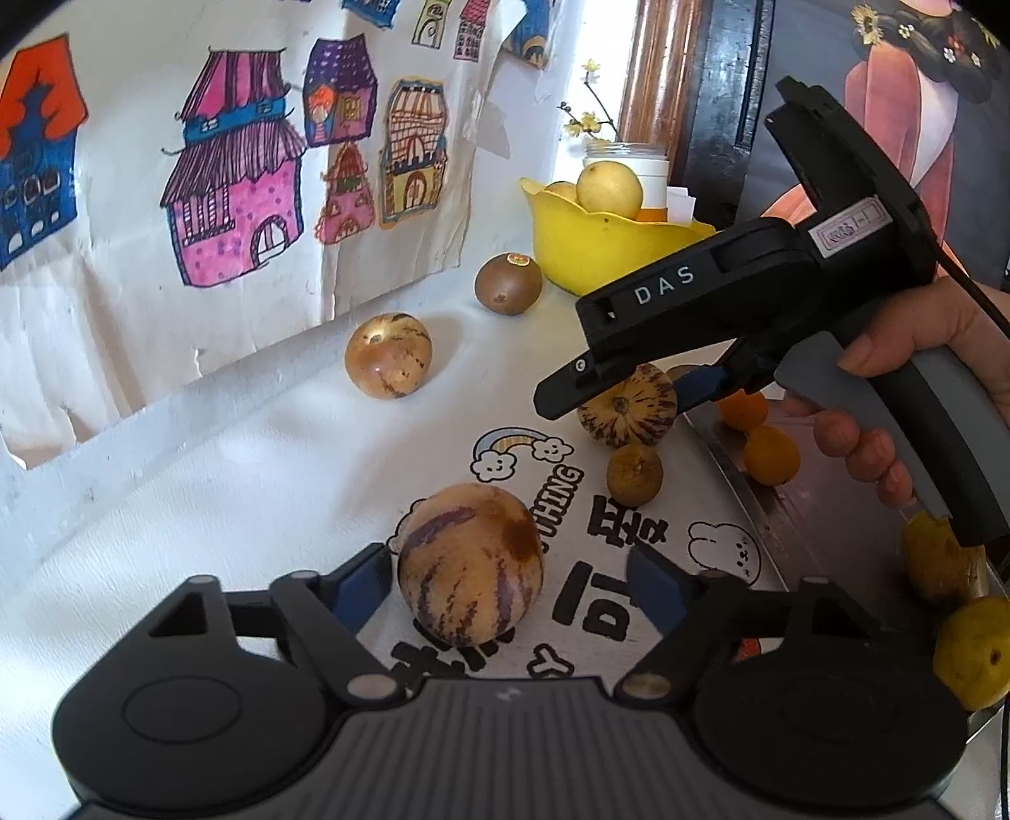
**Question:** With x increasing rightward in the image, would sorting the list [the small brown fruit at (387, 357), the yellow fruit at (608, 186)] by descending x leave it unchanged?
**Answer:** No.

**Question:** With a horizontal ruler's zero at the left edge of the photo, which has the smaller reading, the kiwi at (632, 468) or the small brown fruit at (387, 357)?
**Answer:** The small brown fruit.

